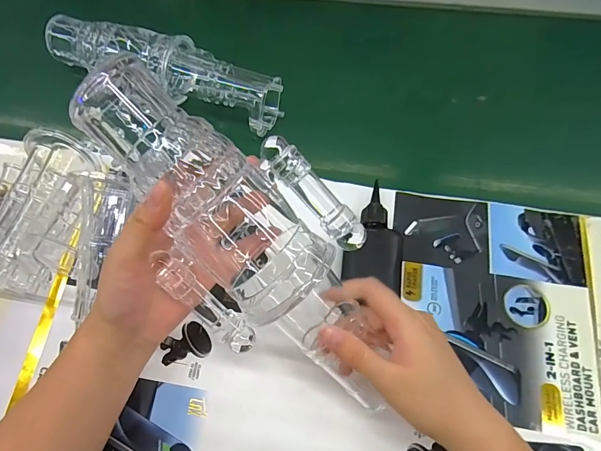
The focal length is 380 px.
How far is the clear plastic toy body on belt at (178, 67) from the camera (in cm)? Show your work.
Endpoints: (46, 25), (283, 112)
Real size ≈ 29.8 cm
Apparent size = √((283 - 46)² + (112 - 25)²) = 252 px
Depth = focal length × real size / apparent size = 380 × 29.8 / 252 = 44.9 cm
